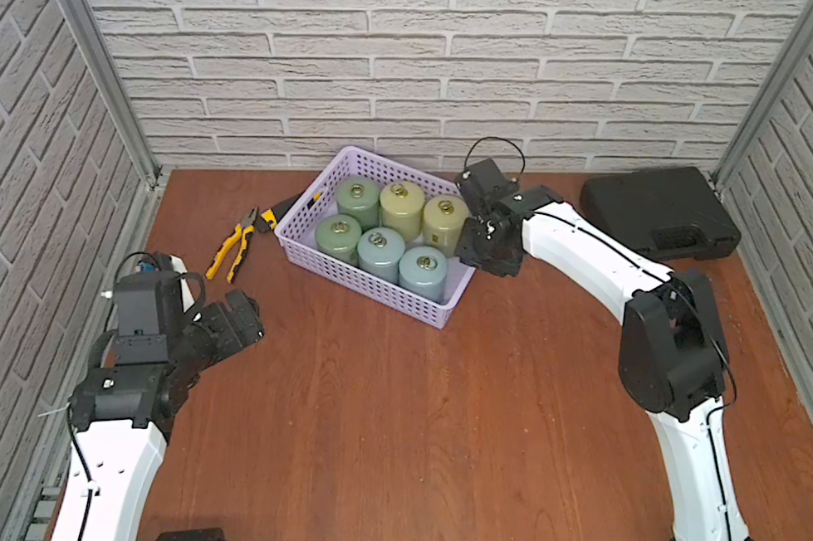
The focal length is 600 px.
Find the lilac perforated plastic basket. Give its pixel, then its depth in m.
(297, 230), 1.080 m
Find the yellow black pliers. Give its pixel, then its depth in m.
(255, 221), 1.128 m
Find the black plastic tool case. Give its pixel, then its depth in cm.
(673, 214), 108.9 cm
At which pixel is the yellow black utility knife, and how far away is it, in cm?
(272, 216), 112.9 cm
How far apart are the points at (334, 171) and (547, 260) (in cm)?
54.3
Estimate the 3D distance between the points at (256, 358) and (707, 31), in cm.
93.1
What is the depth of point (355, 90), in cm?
111.9
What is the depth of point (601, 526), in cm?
81.9
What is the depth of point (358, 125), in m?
1.174
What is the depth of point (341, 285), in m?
1.041
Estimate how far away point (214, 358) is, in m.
0.685
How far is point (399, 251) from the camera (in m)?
0.999
